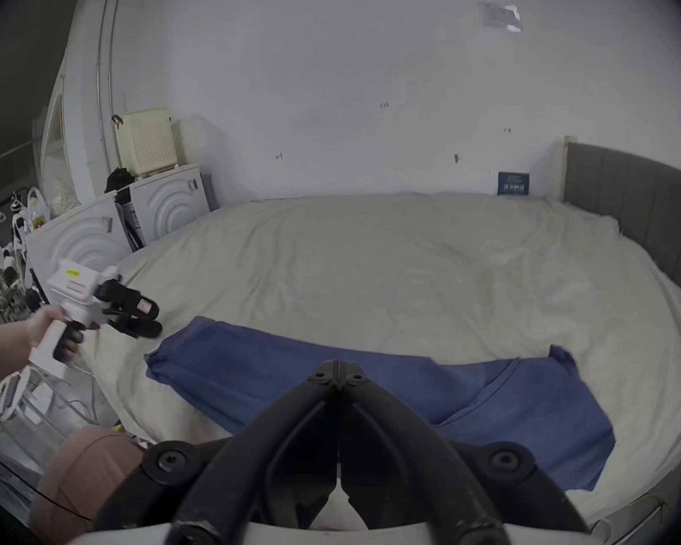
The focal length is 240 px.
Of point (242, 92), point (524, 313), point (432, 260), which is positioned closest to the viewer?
point (524, 313)

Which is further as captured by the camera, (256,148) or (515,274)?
(256,148)

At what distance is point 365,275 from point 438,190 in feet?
2.81

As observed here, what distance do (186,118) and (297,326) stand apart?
1869mm

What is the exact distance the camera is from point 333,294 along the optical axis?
46.6 centimetres

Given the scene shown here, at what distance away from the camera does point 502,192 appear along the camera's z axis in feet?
3.24

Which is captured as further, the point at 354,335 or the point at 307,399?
the point at 354,335

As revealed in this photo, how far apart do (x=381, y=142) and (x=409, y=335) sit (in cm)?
104.3

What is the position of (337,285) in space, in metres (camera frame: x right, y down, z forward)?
(-0.006, 0.026, 0.489)

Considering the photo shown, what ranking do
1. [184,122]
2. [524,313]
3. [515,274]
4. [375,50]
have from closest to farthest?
1. [524,313]
2. [515,274]
3. [375,50]
4. [184,122]

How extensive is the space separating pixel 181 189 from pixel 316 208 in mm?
951

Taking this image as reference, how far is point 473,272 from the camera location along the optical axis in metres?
0.45

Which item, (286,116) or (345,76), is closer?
(345,76)

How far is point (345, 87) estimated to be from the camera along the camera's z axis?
975 mm

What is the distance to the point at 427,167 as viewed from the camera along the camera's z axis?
3.513 ft

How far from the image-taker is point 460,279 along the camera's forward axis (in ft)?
1.44

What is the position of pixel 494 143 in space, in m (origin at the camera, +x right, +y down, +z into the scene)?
(0.746, -0.608, 0.894)

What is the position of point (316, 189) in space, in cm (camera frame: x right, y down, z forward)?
(-13.9, -47.3, 131.8)

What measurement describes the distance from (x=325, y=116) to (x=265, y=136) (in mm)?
400

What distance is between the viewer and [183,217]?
128.6 cm

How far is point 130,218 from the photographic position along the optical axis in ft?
3.22

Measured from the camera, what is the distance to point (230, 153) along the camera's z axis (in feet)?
4.48

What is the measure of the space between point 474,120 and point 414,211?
2.025ft
